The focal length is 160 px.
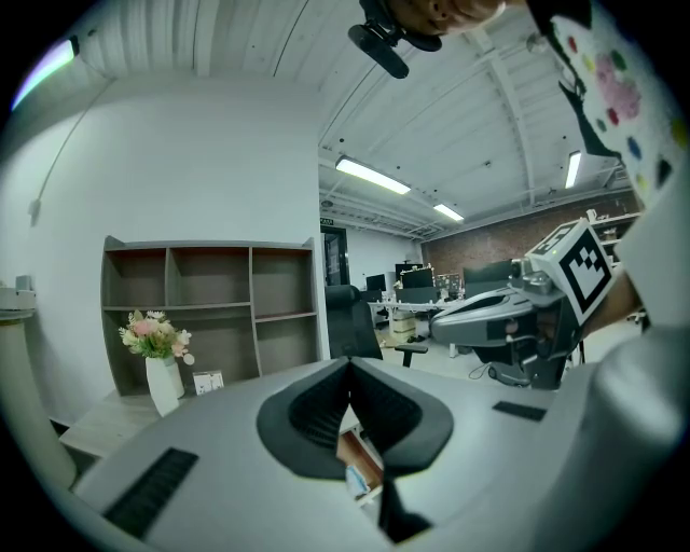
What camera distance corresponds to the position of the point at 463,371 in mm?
1489

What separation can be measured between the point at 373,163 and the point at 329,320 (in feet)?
7.43

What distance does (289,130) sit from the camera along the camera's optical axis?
0.80m

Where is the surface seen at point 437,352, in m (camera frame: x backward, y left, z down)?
(-2.119, -1.368, 1.118)

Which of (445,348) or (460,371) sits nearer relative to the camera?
(460,371)

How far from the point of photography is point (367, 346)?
1.15 m

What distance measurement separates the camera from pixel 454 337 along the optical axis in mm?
134

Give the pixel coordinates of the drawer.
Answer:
(366,458)

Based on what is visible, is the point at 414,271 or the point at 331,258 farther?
the point at 331,258

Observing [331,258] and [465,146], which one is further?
[331,258]

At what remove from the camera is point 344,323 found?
3.835 ft

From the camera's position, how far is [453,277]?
2.05 m

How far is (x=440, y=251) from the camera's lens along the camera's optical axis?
14.752 ft

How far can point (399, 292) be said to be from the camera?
2742 millimetres

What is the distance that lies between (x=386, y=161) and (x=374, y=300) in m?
2.50

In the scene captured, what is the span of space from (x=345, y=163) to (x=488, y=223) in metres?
4.26

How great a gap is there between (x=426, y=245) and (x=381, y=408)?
18.094ft

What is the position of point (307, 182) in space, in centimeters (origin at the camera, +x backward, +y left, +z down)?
(-83.0, 21.5, -53.8)
